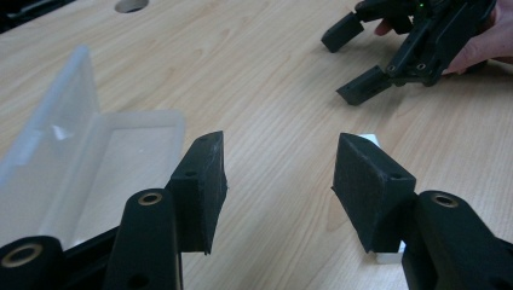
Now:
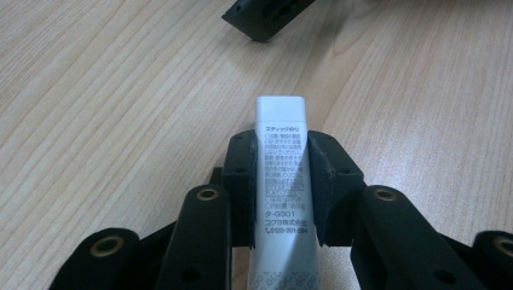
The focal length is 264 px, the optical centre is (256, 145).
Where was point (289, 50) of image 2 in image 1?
[370, 111]
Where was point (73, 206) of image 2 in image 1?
[255, 177]
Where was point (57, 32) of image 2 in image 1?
[236, 89]
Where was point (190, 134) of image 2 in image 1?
[316, 149]
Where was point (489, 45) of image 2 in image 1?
[496, 119]
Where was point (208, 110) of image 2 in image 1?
[325, 138]
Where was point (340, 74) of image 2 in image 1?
[401, 127]
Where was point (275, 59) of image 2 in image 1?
[362, 115]
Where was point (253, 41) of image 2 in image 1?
[349, 104]
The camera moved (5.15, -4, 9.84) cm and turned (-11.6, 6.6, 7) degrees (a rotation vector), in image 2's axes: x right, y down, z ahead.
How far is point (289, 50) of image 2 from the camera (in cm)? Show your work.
Same point in image 1: (370, 111)
Lens distortion: small
With the camera's turn undone = (370, 111) rotated by (11.6, -6.6, -7) degrees = (332, 45)
Parallax in x = 332 - 289 = 43 px
Pixels from centre = 332 - 256 = 76 px
Depth = (focal length * move right - pixels from centre * move ahead) / parallax = (264 * 5.15 - 76 * 9.84) / 43 = (1359.6 - 747.84) / 43 = 611.76 / 43 = 14.2 cm
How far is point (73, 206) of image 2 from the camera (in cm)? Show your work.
Same point in image 1: (255, 177)
Lens distortion: small
With the camera's turn undone = (255, 177) rotated by (11.6, -6.6, -7) degrees = (225, 125)
Parallax in x = 225 - 73 = 152 px
Pixels from centre = 225 - 256 = -31 px
Depth = (focal length * move right - pixels from centre * move ahead) / parallax = (264 * 5.15 - (-31) * 9.84) / 152 = (1359.6 - (-305.04)) / 152 = 1664.64 / 152 = 11.0 cm
